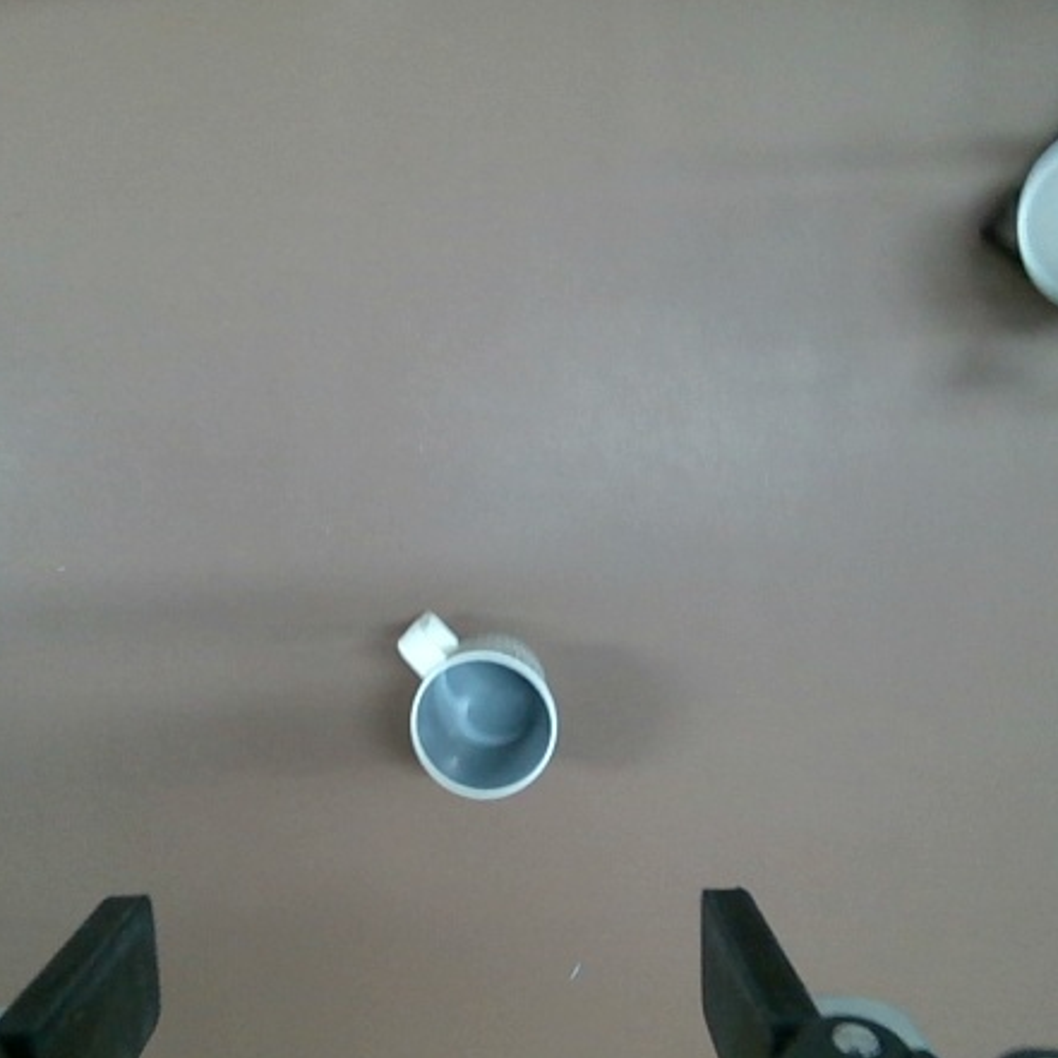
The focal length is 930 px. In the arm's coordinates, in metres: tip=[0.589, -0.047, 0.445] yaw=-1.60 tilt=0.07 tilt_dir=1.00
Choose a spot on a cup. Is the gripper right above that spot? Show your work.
Cup: at (483, 708)
Going straight down, the gripper lands at: (508, 603)
Error right in the picture ≈ -0.017 m
Error up in the picture ≈ -0.068 m
Picture right, in the arm's axes = (cos(yaw), sin(yaw)) = (cos(-1.60), sin(-1.60)) = (-0.029, -1.000)
Picture up, in the arm's axes = (-sin(yaw), cos(yaw)) = (1.000, -0.029)
Move = error right * picture right + error up * picture up = -0.017 * (-0.029, -1.000) + (-0.068) * (1.000, -0.029) = (-0.068, 0.019) m
New position = tip + move = (0.589, -0.047) + (-0.068, 0.019) = (0.521, -0.028) m
Length of the move = sqrt((-0.068)^2 + 0.019^2) = 0.071 m
Lined up (within 0.02 m)? 0.071 >= 0.02, so no
